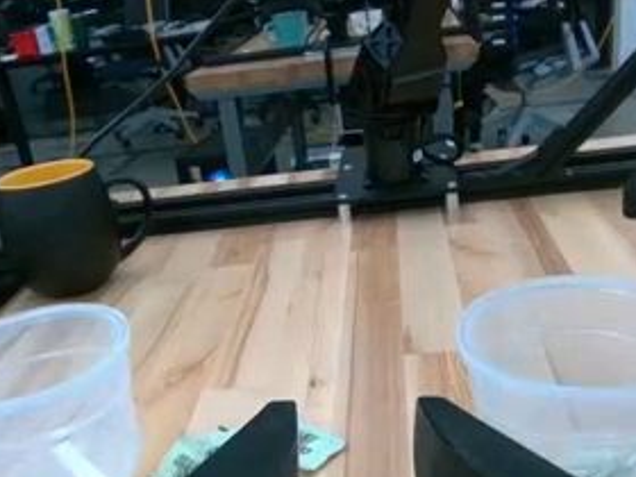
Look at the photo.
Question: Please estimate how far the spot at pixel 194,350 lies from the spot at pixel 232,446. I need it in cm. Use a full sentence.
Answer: The real-world distance between the spot at pixel 194,350 and the spot at pixel 232,446 is approximately 45.3 cm.

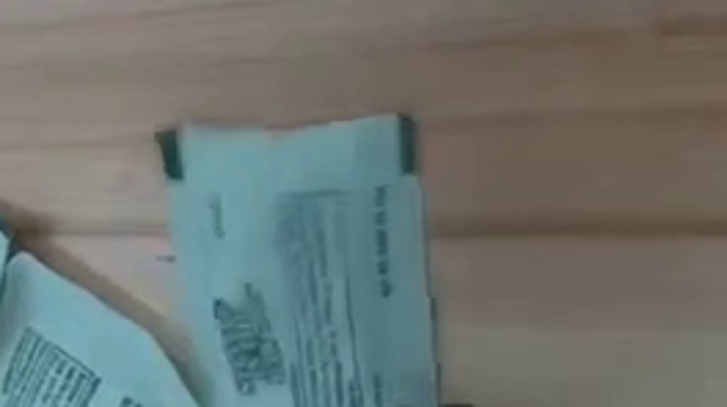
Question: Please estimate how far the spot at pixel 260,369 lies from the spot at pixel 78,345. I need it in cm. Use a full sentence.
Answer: The real-world distance between the spot at pixel 260,369 and the spot at pixel 78,345 is approximately 2.7 cm.

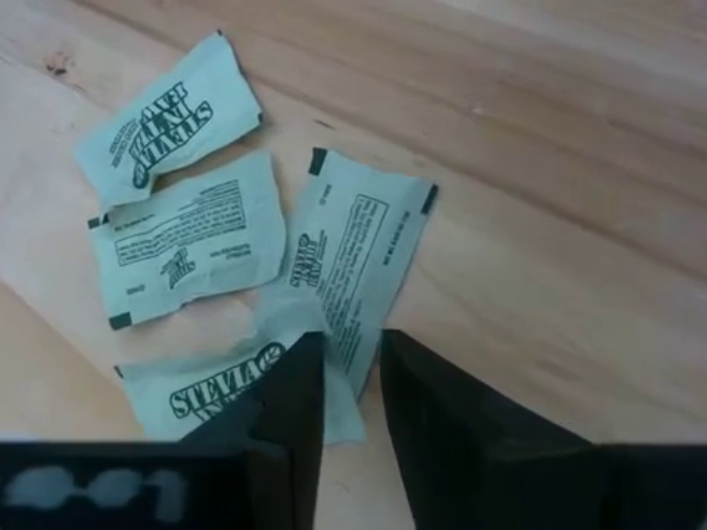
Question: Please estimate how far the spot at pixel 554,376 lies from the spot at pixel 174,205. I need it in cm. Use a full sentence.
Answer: The real-world distance between the spot at pixel 554,376 and the spot at pixel 174,205 is approximately 10.5 cm.

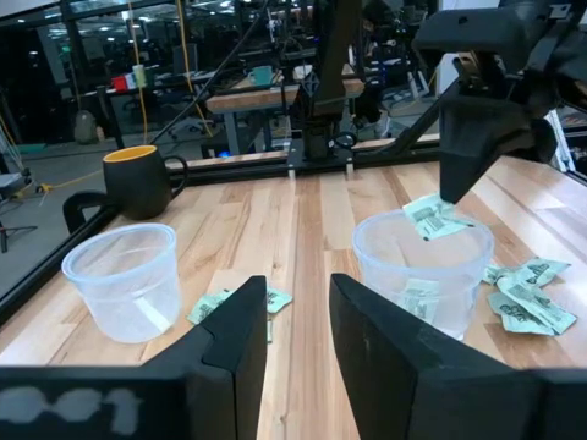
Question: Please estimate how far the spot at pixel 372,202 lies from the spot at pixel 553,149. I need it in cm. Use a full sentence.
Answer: The real-world distance between the spot at pixel 372,202 and the spot at pixel 553,149 is approximately 28.4 cm.

